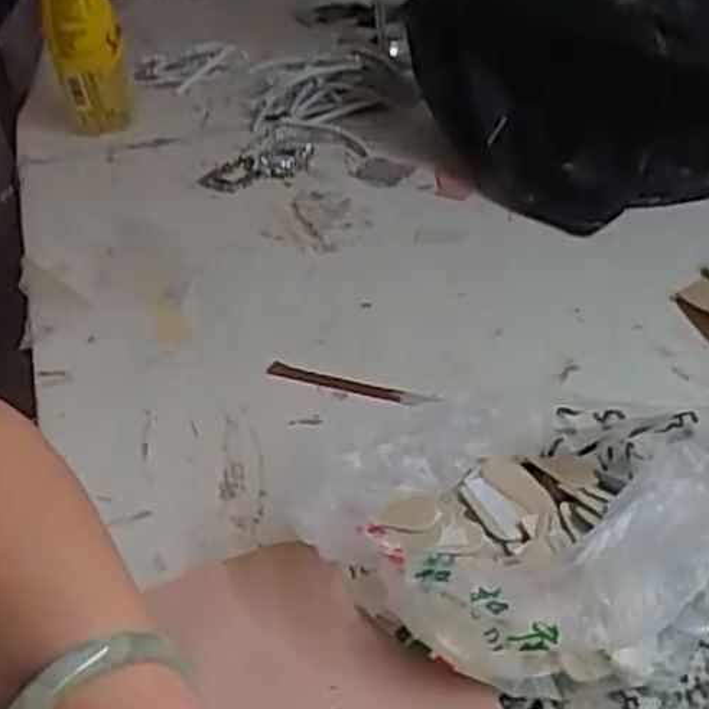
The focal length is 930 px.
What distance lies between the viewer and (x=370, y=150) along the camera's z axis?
2.618 feet

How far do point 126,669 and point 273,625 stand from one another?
0.412 ft

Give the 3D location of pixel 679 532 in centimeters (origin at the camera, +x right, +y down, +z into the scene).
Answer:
(11.9, 6.5, 33.2)

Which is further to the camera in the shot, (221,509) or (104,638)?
(221,509)

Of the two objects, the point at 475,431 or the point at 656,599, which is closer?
the point at 656,599

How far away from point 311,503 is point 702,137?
0.48 meters

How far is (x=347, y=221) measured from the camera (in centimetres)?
72.2

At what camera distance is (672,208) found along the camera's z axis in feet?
2.28

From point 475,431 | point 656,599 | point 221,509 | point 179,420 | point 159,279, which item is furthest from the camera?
point 159,279

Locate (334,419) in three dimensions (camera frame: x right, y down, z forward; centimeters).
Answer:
(-1.1, 3.8, 53.5)

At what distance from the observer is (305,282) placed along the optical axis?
0.66 metres

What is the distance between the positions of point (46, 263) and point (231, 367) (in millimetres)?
197

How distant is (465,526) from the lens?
0.40m

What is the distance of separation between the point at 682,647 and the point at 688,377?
0.21 m

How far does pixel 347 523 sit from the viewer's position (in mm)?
377

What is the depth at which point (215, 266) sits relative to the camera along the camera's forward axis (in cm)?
69.0

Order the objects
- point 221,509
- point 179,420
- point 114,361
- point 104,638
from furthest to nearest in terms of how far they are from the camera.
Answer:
point 114,361
point 179,420
point 221,509
point 104,638

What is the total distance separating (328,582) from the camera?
1.299 feet

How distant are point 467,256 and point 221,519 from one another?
0.28 metres

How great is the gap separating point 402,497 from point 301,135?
0.54 m

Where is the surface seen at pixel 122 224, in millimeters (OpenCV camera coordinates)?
(-186, -104, 761)

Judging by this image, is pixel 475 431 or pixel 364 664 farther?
pixel 475 431

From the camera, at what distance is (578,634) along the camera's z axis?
322 millimetres
